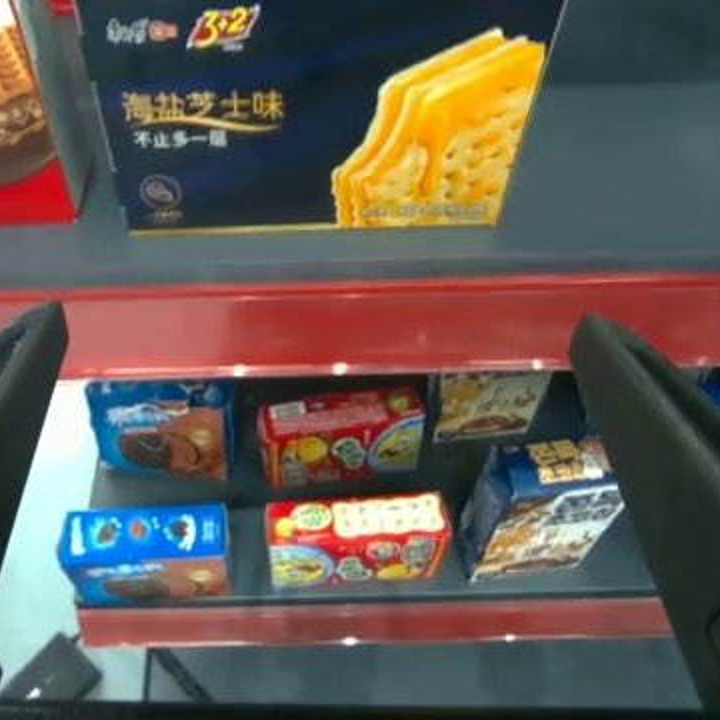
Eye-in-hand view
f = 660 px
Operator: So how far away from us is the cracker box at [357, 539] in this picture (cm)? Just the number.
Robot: 52.3
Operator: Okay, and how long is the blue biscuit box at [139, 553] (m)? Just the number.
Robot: 0.128
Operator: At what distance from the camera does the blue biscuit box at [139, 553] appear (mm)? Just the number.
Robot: 497
